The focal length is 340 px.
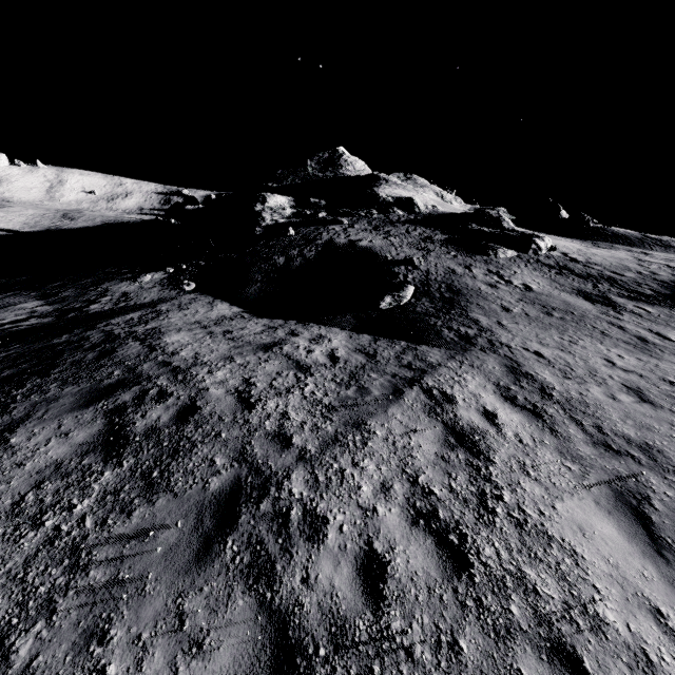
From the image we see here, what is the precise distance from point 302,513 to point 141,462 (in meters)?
2.62

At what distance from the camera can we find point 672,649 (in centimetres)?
346

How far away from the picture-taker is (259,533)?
13.4 feet

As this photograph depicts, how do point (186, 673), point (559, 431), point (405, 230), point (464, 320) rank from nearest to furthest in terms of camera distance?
point (186, 673) → point (559, 431) → point (464, 320) → point (405, 230)

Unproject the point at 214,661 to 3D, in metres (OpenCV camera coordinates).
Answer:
(-1.11, 2.92, 3.04)

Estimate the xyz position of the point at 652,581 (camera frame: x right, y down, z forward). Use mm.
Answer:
(3819, 2962, 4094)

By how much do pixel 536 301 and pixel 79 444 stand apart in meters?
16.0

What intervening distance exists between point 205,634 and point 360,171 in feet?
172

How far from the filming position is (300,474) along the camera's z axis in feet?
16.0

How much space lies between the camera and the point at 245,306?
15812mm

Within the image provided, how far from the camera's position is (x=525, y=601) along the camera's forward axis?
3688mm

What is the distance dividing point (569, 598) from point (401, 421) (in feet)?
10.3

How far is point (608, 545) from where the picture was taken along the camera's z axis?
4.46 m

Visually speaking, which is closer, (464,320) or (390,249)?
(464,320)

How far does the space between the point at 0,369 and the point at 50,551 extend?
6283mm

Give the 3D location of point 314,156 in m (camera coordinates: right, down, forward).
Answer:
(-3.26, -26.04, 48.59)

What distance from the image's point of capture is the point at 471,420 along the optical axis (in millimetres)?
6578

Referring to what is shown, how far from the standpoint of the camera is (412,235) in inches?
1015

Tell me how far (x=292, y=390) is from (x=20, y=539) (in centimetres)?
441

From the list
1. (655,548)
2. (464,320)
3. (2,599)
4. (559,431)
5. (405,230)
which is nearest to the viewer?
(2,599)

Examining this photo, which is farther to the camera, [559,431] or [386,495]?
[559,431]

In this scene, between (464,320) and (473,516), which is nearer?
(473,516)

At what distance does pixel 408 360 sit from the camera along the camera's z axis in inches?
355
